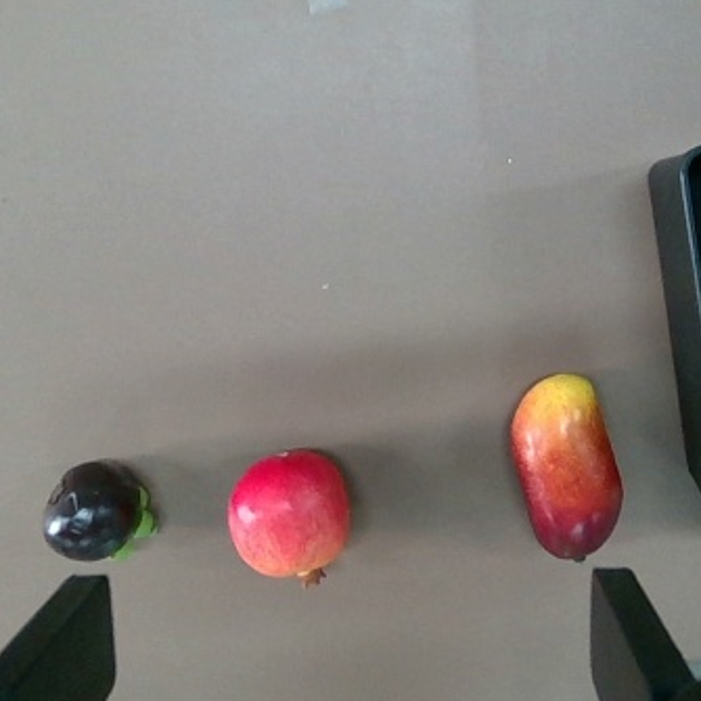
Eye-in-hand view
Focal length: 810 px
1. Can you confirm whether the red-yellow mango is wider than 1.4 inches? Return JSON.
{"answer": true}
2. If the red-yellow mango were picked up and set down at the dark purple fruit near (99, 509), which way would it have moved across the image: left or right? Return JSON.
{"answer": "left"}
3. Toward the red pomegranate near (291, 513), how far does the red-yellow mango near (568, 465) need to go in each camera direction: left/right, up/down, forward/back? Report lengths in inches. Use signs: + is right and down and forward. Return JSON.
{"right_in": -6.8, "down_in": 1.1, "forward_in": -0.2}
